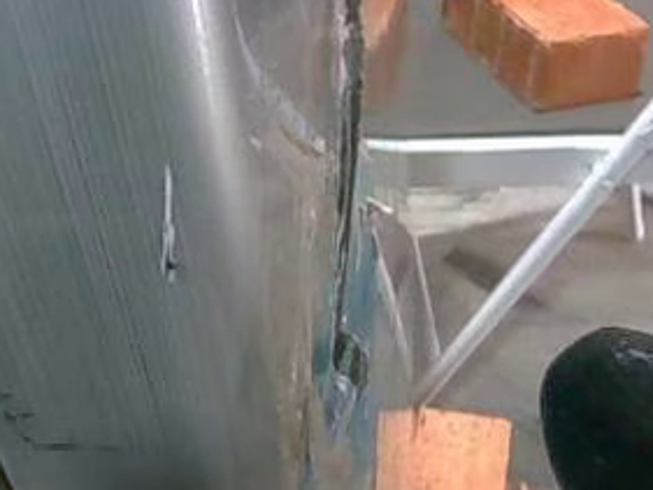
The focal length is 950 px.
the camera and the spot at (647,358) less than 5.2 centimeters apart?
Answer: No
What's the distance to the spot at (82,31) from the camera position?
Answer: 6.6 centimeters
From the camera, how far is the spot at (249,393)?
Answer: 8.5 centimeters
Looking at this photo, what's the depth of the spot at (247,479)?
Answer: 9.0 centimeters
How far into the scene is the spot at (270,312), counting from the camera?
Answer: 8.8 centimeters
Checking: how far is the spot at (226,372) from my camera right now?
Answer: 8.2 centimeters
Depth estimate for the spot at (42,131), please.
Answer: 6.9 centimeters
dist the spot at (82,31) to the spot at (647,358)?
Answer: 6.1 centimeters
